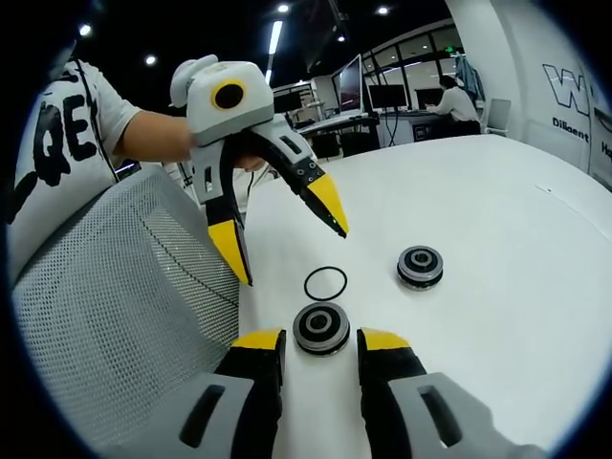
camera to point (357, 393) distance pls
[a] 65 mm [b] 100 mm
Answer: [b] 100 mm
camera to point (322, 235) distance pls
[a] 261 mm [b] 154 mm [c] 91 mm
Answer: [a] 261 mm
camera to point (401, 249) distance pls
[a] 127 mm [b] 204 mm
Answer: [b] 204 mm
